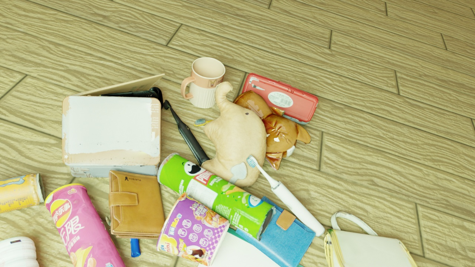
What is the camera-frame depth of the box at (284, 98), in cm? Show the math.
Edges: (244, 84), (314, 112)
Real span across the line of sight ≈ 20.8 cm
Span in pixels = √((314 − 244)² + (112 − 84)²) = 75 px
Focal length ≈ 340 px
Distance = focal length × real span / span in pixels = 340 × 20.8 / 75 = 94.3 cm
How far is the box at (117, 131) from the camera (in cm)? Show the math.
Edges: (62, 136), (160, 136)
Real span across the line of sight ≈ 19.5 cm
Span in pixels = 160 − 62 = 98 px
Distance = focal length × real span / span in pixels = 340 × 19.5 / 98 = 67.7 cm
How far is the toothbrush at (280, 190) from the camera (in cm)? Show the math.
Edges: (248, 157), (321, 234)
Real span across the line of sight ≈ 21.7 cm
Span in pixels = √((321 − 248)² + (234 − 157)²) = 106 px
Distance = focal length × real span / span in pixels = 340 × 21.7 / 106 = 69.6 cm
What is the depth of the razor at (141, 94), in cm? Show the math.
Edges: (101, 94), (162, 107)
Real span across the line of sight ≈ 14.4 cm
Span in pixels = √((162 − 101)² + (107 − 94)²) = 62 px
Distance = focal length × real span / span in pixels = 340 × 14.4 / 62 = 79.0 cm
